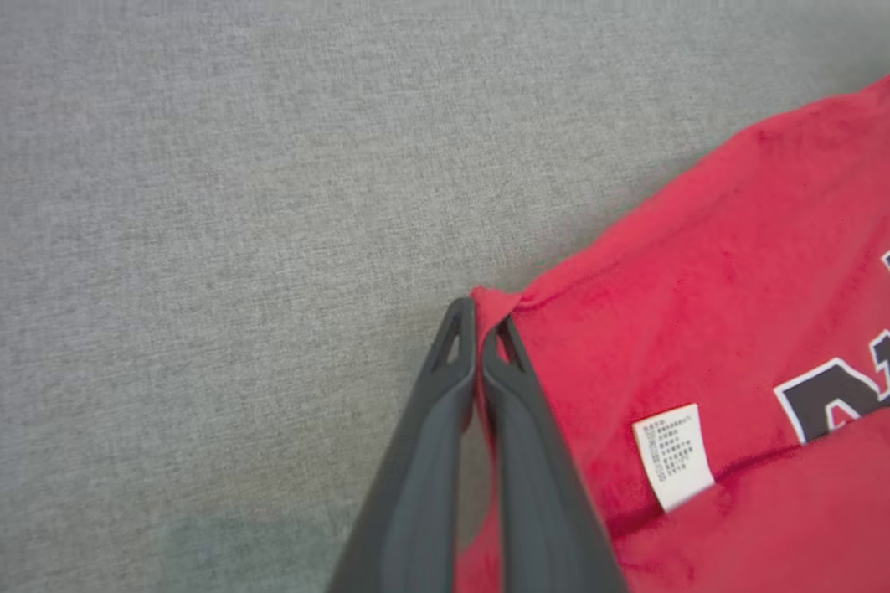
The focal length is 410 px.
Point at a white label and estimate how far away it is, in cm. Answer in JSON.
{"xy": [668, 432], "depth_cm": 15.2}
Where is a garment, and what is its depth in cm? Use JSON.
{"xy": [764, 304], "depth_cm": 17.1}
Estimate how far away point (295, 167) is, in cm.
14.7
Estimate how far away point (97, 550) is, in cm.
11.4
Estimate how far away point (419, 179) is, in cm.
15.4
